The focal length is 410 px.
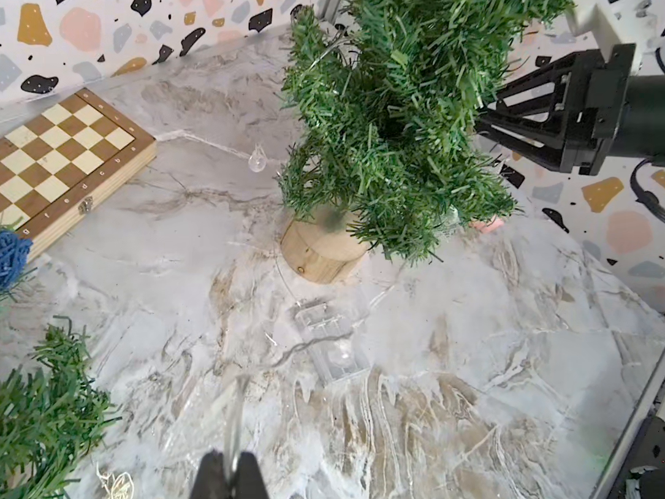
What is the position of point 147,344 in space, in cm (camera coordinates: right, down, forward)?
(-18.2, 8.8, 37.5)

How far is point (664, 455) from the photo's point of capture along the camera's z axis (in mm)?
552

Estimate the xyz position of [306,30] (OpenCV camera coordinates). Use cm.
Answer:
(-2.1, -15.1, 30.3)

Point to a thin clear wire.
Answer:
[235, 417]

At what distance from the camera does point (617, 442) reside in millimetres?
551

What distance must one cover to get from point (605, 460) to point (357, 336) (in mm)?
290

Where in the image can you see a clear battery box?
(328, 343)

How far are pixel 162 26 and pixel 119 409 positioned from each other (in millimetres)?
504

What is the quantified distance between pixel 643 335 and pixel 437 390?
0.338 meters

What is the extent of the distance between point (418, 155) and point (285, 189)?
0.394 ft

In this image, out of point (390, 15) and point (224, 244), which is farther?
point (224, 244)

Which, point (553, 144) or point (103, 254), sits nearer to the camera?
point (553, 144)

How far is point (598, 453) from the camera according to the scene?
20.90 inches

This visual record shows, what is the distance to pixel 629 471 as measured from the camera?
1.706 feet

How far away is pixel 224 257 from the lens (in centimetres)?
45.8

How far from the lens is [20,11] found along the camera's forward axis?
402 millimetres

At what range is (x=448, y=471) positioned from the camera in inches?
17.51

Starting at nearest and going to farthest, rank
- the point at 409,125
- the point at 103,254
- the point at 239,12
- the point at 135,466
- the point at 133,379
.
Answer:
the point at 409,125 < the point at 135,466 < the point at 133,379 < the point at 103,254 < the point at 239,12

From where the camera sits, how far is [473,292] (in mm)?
584
